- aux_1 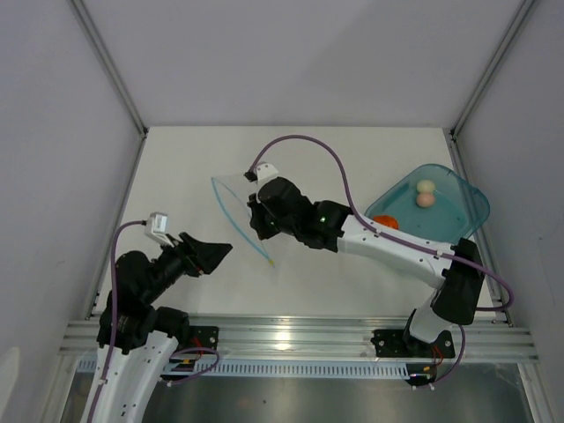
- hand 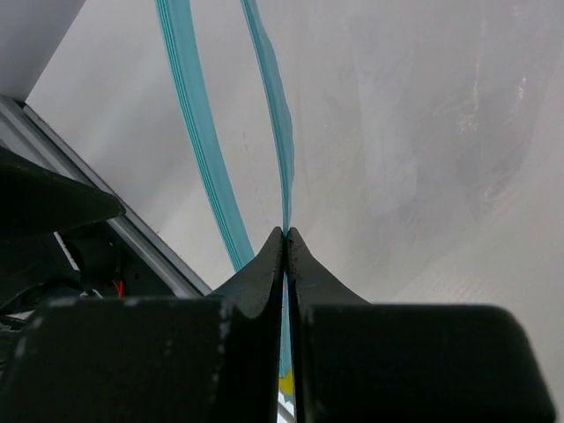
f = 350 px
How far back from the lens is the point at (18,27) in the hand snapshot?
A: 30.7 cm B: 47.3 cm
B
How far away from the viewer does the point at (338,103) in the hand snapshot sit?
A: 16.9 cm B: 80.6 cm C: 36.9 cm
C
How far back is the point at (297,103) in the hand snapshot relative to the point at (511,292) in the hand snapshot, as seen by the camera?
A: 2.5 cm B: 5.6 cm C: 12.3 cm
B
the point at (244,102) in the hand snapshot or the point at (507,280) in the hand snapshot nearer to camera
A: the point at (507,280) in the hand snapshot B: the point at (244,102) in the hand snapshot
A
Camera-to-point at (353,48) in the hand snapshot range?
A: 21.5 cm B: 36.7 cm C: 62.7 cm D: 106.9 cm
B
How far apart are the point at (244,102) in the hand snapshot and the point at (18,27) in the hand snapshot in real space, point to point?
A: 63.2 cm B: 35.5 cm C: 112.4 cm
B
